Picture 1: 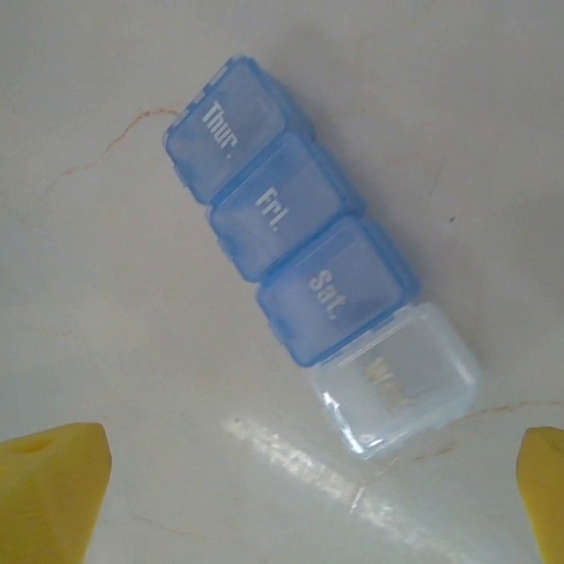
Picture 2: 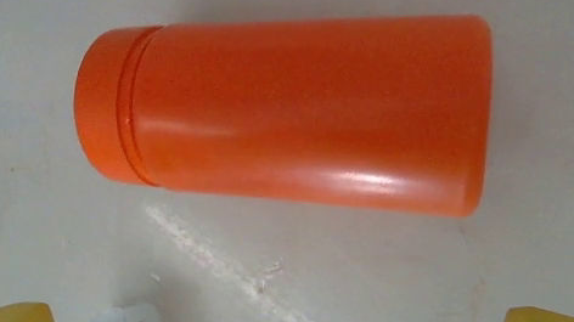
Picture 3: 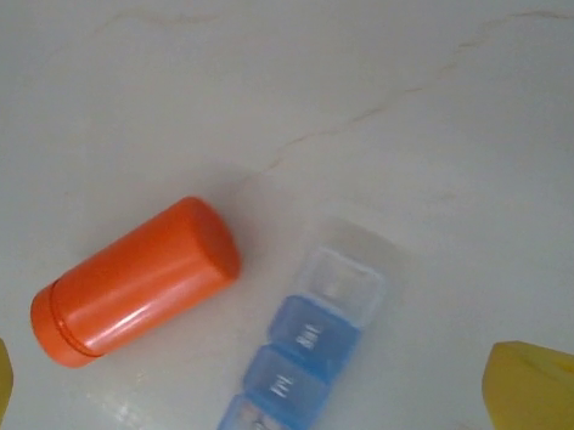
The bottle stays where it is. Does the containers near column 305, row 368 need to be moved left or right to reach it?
left

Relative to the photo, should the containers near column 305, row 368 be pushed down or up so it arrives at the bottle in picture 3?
up

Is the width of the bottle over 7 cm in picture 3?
No

